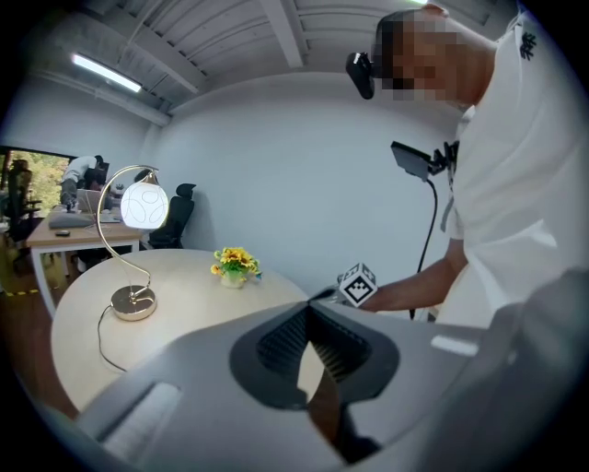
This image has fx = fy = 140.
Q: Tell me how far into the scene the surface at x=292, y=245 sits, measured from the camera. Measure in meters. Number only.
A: 1.222
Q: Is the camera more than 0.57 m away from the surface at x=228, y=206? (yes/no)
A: Yes.
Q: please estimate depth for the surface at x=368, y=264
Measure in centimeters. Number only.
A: 107.8
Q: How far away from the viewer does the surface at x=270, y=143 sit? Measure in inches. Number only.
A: 48.5
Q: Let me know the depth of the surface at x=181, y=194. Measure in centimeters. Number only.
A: 131.8
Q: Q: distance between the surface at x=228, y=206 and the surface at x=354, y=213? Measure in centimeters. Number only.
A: 122.3
